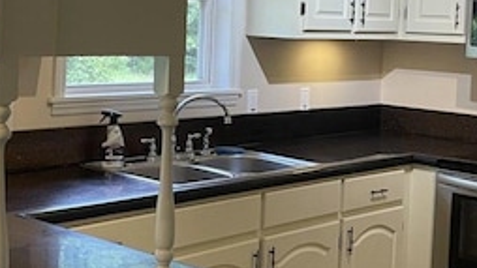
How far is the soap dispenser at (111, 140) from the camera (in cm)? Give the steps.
Endpoints: (111, 109), (113, 164)
Actual size ≈ 21.0 cm
Apparent size = sqrt((113 - 111)^2 + (164 - 109)^2) = 55 px
Focal length ≈ 880 px
Distance = focal length * actual size / apparent size = 880 * 21.0 / 55 = 336.0 cm
